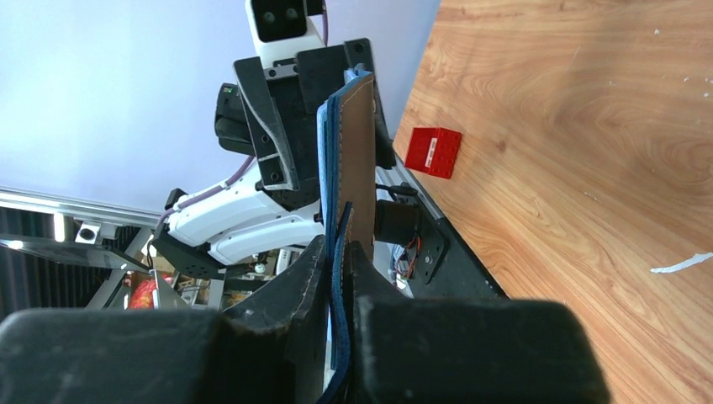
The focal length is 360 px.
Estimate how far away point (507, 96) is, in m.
0.401
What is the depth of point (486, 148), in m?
0.420
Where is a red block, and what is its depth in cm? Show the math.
Location: (434, 145)
Endpoints: (427, 173), (438, 128)
Apparent size = sqrt((438 - 427)^2 + (173 - 128)^2) = 46 px
Real size: about 6.3 cm
Distance from the camera = focal length * real size / apparent size = 360 * 6.3 / 46 = 49.3 cm
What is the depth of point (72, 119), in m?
0.703
